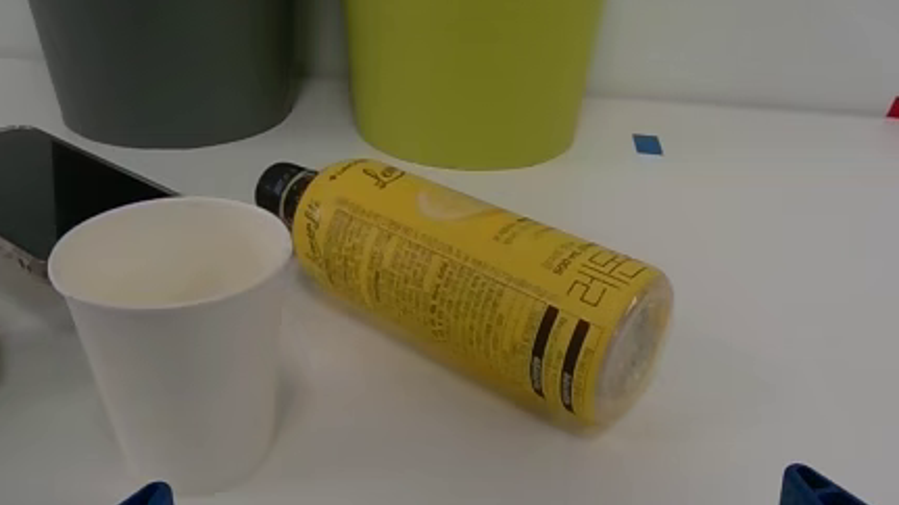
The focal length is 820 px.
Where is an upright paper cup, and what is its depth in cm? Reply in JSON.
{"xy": [176, 332], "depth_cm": 23.4}
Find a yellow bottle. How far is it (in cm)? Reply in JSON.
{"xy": [472, 291], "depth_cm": 31.2}
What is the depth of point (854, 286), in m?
0.44
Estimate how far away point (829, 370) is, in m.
0.37
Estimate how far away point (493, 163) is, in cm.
53.6
